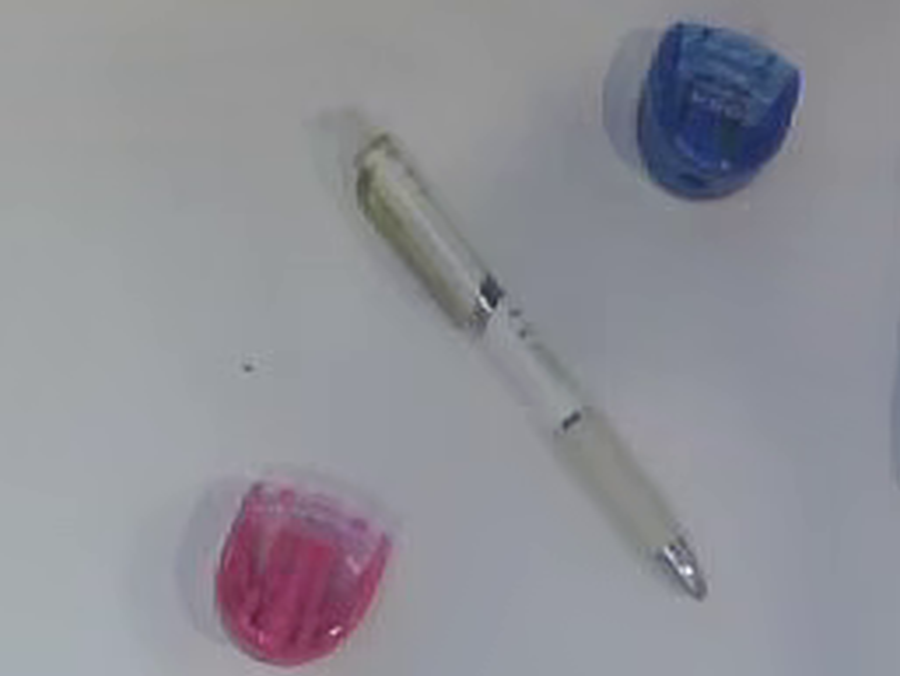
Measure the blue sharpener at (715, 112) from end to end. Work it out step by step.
True span: about 4.2 cm
Edge pixels: (687, 197), (741, 34)
Apparent span = sqrt((741 - 687)^2 + (197 - 34)^2) = 172 px
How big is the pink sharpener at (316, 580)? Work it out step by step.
True span: about 3.6 cm
Edge pixels: (226, 550), (372, 599)
Apparent span = sqrt((372 - 226)^2 + (599 - 550)^2) = 154 px
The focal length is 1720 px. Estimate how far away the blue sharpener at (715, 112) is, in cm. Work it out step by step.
Depth = focal length * true span / apparent span = 1720 * 4.2 / 172 = 42.0 cm
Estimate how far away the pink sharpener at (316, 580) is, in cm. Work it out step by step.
Depth = focal length * true span / apparent span = 1720 * 3.6 / 154 = 40.2 cm
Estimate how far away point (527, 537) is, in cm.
42.5
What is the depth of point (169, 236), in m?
0.422
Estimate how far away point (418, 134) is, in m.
0.435
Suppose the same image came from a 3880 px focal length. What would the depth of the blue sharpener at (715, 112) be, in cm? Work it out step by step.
Depth = focal length * true span / apparent span = 3880 * 4.2 / 172 = 94.7 cm
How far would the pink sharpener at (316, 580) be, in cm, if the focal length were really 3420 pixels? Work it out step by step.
Depth = focal length * true span / apparent span = 3420 * 3.6 / 154 = 79.9 cm
